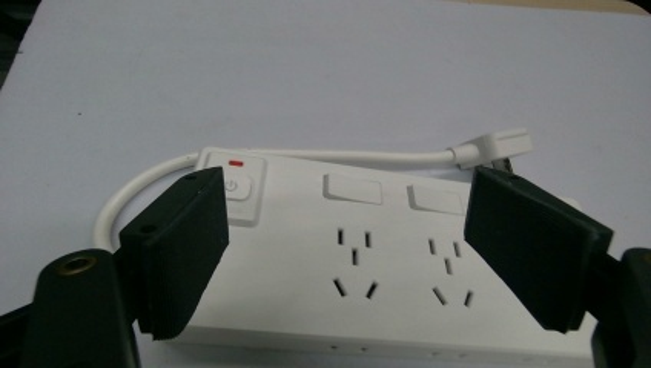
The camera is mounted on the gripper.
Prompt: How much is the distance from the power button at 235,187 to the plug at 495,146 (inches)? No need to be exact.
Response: 6 in

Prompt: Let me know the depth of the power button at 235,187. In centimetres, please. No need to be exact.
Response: 15 cm

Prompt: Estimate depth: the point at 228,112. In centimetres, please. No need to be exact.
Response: 22 cm

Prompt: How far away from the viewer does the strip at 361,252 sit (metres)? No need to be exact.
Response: 0.15 m

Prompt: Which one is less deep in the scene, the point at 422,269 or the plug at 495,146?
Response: The point at 422,269

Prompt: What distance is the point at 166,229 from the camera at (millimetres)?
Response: 69 mm

